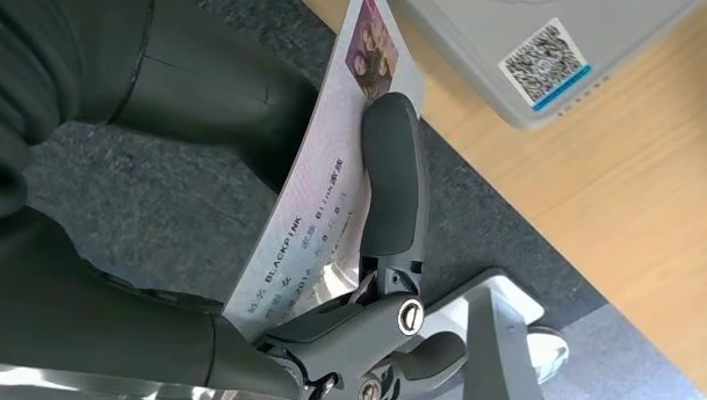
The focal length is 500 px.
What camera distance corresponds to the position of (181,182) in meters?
1.097

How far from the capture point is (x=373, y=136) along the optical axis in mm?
134

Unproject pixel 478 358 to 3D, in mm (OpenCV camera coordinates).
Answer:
(319, 403, 1245)

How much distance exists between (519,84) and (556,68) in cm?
1.2

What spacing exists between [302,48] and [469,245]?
2.240 feet

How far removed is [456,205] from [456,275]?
0.247m

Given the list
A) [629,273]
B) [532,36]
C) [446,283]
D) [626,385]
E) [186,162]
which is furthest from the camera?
[626,385]

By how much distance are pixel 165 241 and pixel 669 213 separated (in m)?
1.129

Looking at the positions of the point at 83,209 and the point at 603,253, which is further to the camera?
the point at 83,209

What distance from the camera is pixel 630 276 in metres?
0.279

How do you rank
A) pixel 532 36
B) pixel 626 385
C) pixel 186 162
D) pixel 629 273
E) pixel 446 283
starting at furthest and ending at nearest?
1. pixel 626 385
2. pixel 446 283
3. pixel 186 162
4. pixel 629 273
5. pixel 532 36

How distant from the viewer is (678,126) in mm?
216

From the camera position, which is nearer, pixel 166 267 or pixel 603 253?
pixel 603 253

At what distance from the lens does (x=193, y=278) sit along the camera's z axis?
1.281m

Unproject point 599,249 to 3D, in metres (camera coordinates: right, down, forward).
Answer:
(0.132, 0.027, 0.262)

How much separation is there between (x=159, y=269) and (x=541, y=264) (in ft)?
3.304

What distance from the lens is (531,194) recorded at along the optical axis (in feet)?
0.765

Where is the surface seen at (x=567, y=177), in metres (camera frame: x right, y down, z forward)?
(0.100, -0.010, 0.229)

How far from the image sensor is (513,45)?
0.154m

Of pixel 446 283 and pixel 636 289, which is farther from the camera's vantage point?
pixel 446 283

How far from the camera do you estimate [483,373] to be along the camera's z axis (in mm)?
1207

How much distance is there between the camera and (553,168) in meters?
0.225

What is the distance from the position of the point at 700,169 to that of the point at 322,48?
736 millimetres
